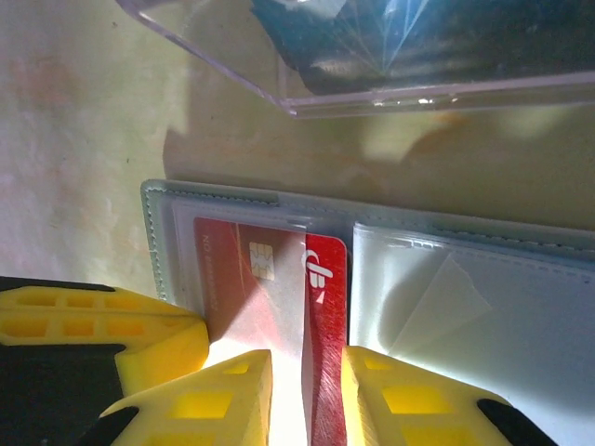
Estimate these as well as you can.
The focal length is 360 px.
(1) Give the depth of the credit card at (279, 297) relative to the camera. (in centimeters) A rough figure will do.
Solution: 11cm
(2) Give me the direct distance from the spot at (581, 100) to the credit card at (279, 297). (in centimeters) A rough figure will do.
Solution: 8cm
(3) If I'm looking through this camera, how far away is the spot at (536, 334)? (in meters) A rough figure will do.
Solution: 0.07m
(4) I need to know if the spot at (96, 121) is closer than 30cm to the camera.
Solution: yep
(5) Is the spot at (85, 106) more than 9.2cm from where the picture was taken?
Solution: yep
